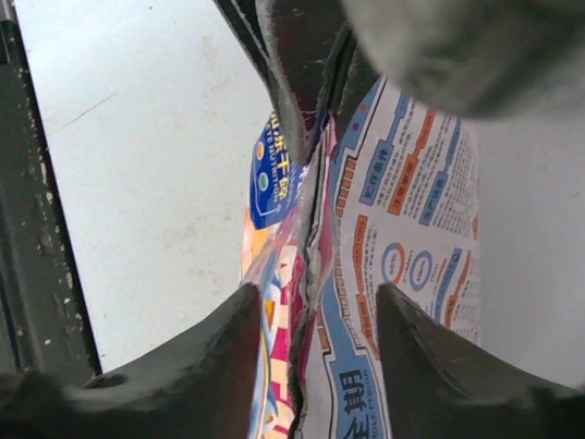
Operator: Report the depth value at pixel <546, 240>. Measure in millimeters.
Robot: The distance between the lens and pixel <546, 240> is 428 mm.
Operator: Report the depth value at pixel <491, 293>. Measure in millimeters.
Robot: The distance between the lens and pixel <491, 293> is 422 mm.
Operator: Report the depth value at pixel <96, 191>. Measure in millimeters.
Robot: The distance between the lens and pixel <96, 191> is 438 mm.
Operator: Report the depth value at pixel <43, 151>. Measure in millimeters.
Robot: The distance between the lens and pixel <43, 151> is 443 mm.
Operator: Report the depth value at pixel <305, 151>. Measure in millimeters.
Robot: The distance between the lens and pixel <305, 151> is 152 mm.
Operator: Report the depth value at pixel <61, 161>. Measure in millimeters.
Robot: The distance between the lens and pixel <61, 161> is 442 mm.
